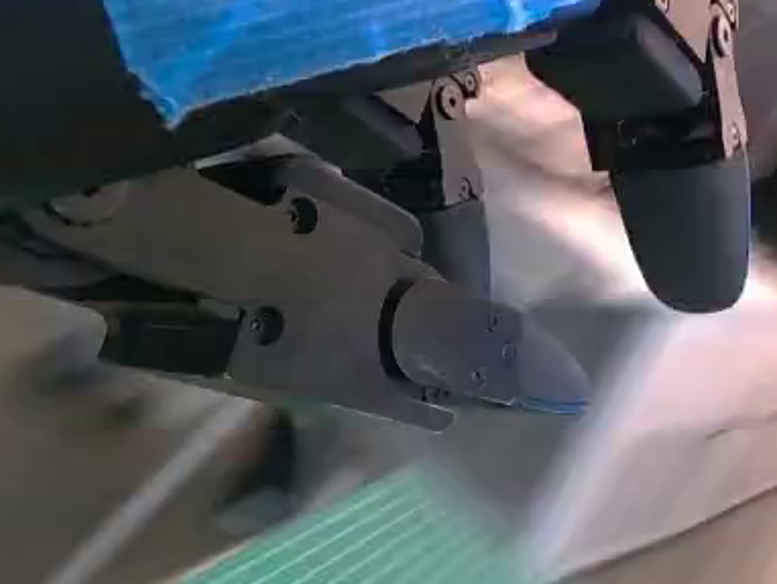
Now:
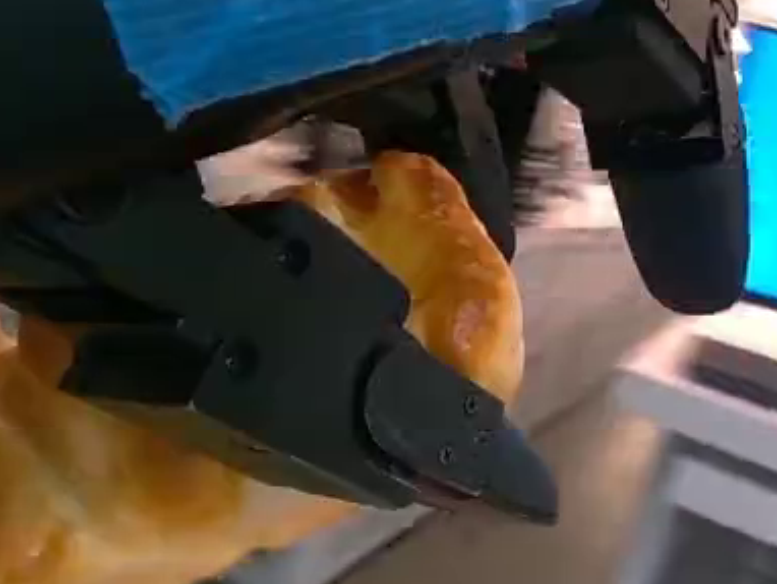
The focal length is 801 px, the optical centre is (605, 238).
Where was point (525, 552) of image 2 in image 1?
out of view
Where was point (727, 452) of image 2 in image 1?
out of view
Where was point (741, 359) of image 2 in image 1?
out of view
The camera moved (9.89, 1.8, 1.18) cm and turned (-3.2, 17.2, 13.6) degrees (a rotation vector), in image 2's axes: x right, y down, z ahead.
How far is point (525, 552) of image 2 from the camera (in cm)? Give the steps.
In image 1: out of view, so can't triangulate
Depth ~ 178.6 cm
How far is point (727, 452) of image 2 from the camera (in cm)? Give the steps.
In image 1: out of view, so can't triangulate
Depth ~ 94.7 cm
